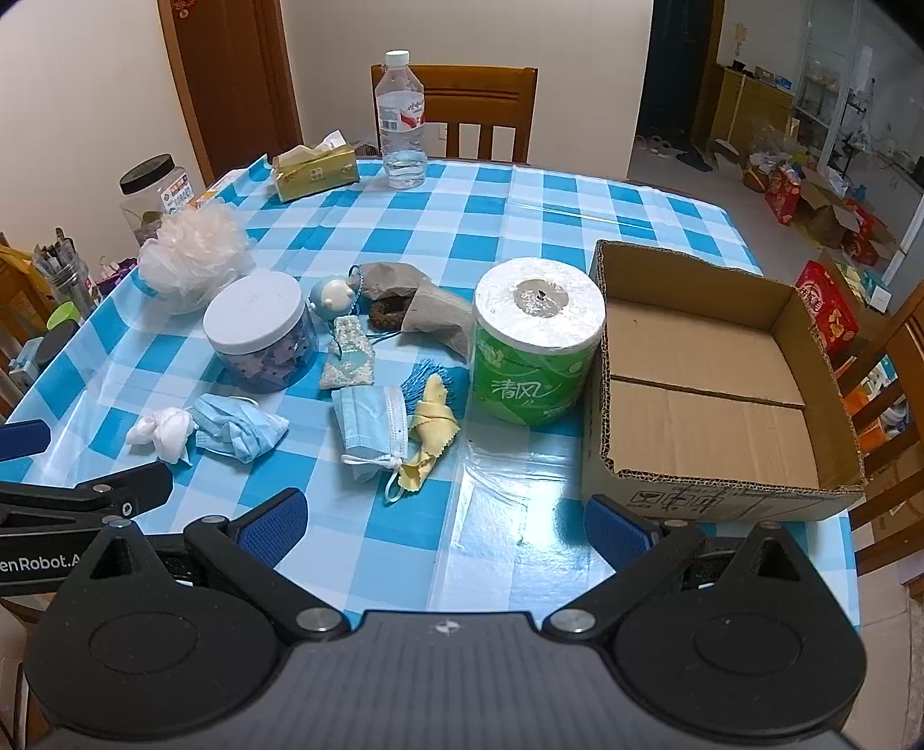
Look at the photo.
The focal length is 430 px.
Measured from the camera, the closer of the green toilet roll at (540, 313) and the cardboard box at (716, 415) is the green toilet roll.
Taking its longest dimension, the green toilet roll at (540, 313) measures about 133 millimeters.
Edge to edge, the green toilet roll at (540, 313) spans 87 millimeters.
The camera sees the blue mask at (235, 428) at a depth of 314 millimeters.
